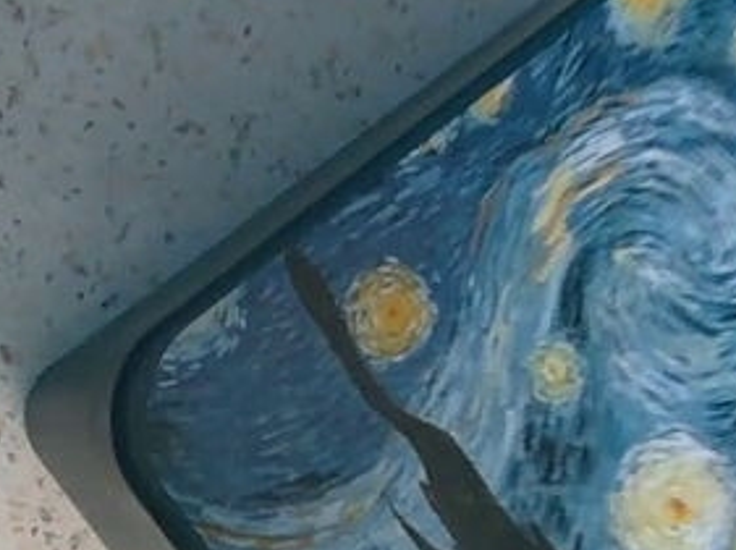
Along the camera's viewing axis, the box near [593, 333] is fifteen centimetres out.
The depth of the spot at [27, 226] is nineteen centimetres.
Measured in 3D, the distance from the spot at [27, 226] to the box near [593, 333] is ten centimetres.
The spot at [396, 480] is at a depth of thirteen centimetres.
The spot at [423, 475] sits thirteen centimetres from the camera.
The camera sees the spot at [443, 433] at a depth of fourteen centimetres.
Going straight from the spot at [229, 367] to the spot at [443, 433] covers three centimetres.
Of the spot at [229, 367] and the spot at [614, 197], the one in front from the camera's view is the spot at [229, 367].
